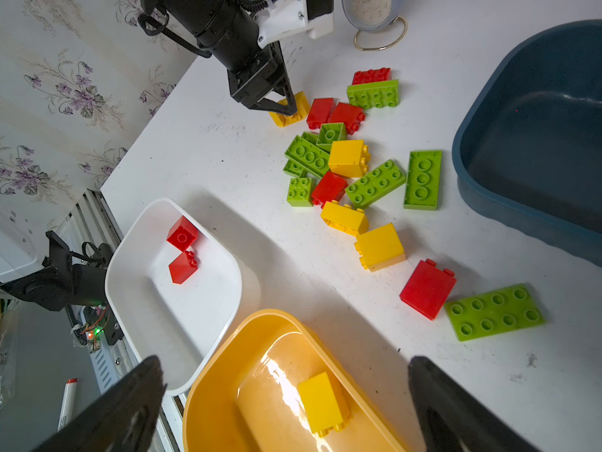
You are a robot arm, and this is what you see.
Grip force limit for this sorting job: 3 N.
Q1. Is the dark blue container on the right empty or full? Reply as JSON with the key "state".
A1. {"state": "empty"}

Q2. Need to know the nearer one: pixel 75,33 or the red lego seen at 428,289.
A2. the red lego seen at 428,289

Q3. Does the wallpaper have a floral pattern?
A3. Yes, the wallpaper is decorated with flowers.

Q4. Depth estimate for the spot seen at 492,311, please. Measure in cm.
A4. 22.9 centimetres

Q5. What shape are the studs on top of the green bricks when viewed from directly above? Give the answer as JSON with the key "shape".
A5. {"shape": "round"}

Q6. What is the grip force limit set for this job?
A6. 3 N

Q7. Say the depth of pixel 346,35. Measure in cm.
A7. 42.0 centimetres

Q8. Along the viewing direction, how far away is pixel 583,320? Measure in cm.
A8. 21.6 centimetres

